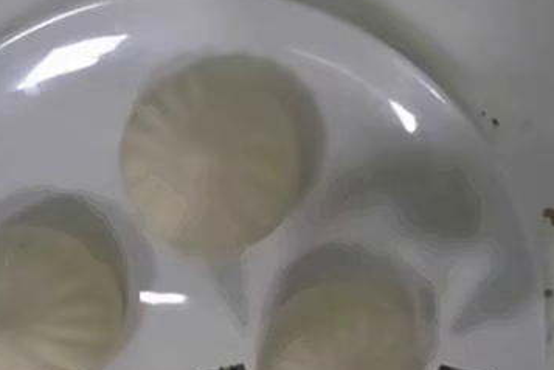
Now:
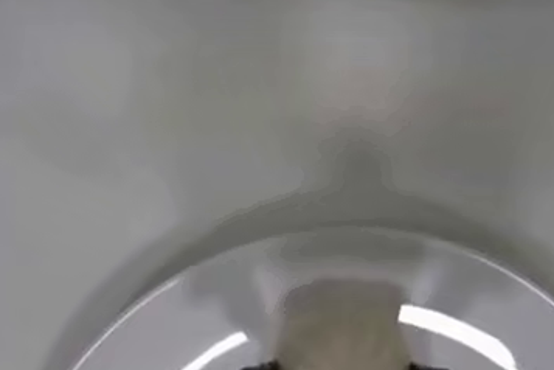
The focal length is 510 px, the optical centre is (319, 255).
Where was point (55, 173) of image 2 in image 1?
out of view
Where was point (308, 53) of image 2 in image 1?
out of view
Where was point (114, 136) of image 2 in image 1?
out of view
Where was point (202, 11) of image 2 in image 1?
out of view
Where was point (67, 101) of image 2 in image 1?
out of view
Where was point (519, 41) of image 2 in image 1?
out of view
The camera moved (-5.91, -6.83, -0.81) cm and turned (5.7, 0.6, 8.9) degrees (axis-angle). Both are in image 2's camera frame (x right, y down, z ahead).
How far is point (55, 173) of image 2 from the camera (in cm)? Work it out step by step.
Match in image 1: out of view, so can't triangulate
Estimated depth ≈ 25.1 cm
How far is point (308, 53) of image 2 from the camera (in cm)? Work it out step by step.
Match in image 1: out of view, so can't triangulate
Estimated depth ≈ 26.2 cm
